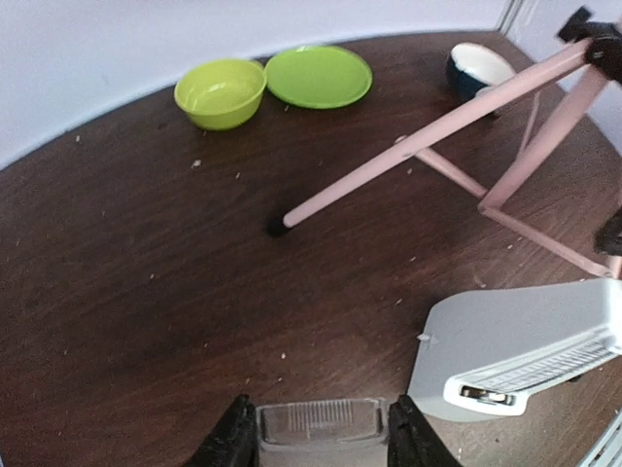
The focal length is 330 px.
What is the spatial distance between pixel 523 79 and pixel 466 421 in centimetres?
28.5

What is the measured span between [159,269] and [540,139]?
1.202ft

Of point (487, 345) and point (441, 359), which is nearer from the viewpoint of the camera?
point (487, 345)

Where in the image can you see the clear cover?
(314, 419)

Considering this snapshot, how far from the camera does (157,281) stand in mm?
297

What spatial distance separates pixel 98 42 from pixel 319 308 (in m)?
0.457

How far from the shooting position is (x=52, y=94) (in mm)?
339

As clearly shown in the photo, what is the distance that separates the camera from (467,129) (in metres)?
0.420

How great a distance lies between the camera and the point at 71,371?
0.248 m

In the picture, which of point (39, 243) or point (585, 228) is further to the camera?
point (585, 228)

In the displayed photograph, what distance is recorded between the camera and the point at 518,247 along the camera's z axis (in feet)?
1.127

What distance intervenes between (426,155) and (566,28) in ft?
0.490

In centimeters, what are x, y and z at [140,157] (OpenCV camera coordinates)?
(-22.5, -10.8, 35.9)

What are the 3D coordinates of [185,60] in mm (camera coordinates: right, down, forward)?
(-208, -283, 425)

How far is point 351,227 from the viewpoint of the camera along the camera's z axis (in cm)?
33.7

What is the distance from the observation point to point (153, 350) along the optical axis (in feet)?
0.880

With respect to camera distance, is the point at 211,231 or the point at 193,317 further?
the point at 211,231

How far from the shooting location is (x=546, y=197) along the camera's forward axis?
0.383m
